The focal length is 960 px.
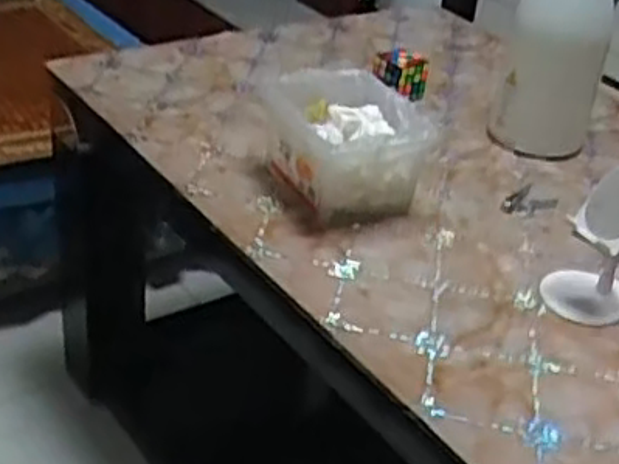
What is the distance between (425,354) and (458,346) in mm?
38

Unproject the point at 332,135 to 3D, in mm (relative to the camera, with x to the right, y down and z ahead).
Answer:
(27, -111, 1120)

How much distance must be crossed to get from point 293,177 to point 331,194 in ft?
0.172

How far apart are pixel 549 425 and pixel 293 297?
0.302m

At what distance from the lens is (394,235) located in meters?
1.190

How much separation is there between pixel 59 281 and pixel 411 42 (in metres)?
0.810

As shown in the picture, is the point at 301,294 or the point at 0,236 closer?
the point at 301,294

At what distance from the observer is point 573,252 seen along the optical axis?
1178mm

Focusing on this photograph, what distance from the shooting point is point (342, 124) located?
1188 millimetres

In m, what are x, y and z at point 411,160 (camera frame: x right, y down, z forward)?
(0.123, -0.085, 1.153)

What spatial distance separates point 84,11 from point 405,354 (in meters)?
1.424

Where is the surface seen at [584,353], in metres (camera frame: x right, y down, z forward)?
(0.297, 0.131, 1.027)

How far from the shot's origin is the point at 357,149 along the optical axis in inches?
43.72

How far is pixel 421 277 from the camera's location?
1.118 metres

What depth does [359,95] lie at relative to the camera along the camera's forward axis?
4.035 ft

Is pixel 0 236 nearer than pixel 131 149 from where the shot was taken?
No

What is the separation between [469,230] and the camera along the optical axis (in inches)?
47.85

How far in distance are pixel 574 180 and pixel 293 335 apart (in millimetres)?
605

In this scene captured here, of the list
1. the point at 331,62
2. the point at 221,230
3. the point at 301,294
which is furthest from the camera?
the point at 331,62

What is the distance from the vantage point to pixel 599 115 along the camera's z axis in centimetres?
163.9

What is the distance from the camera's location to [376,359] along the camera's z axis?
3.181 ft

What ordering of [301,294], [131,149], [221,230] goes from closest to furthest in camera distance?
[301,294], [221,230], [131,149]
